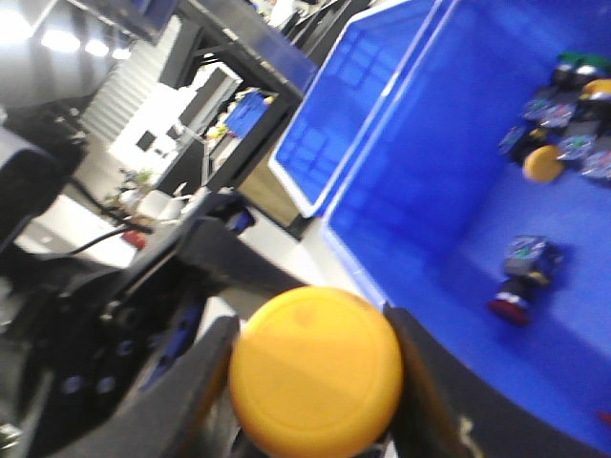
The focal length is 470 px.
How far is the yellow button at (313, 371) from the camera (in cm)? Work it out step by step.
True size ≈ 3.5 cm
Edges: (228, 371), (403, 371)
Size in pixels = 403 − 228 = 175 px
Distance = focal length × true size ÷ size in pixels = 470 × 3.5 ÷ 175 = 9.4 cm
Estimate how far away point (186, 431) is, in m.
0.069
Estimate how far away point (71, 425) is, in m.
0.155
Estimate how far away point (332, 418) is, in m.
0.090
